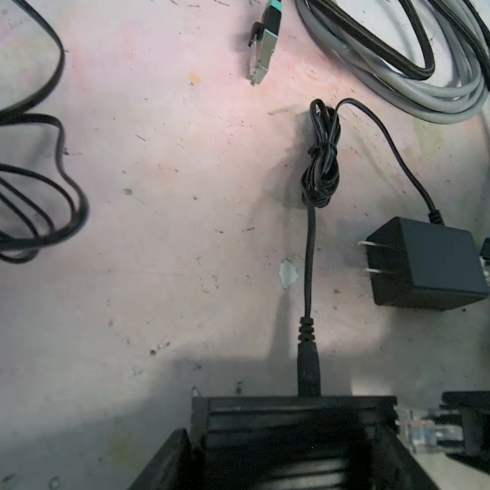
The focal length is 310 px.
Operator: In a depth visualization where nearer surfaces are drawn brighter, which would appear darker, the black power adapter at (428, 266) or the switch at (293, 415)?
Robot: the black power adapter
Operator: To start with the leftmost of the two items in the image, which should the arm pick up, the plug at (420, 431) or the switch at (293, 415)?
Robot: the switch
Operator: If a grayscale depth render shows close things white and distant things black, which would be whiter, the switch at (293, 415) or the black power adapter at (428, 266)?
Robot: the switch
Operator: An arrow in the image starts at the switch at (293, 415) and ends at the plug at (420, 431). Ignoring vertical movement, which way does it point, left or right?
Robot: right
